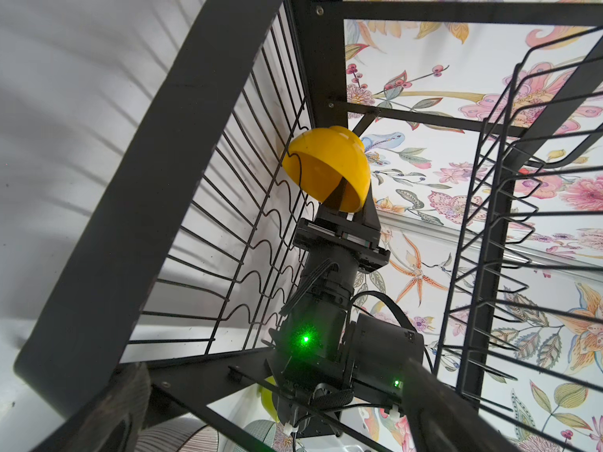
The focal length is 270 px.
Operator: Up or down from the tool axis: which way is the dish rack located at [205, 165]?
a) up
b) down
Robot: a
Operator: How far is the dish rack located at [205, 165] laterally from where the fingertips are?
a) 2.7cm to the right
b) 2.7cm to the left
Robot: b
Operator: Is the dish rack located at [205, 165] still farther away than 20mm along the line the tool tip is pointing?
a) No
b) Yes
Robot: b
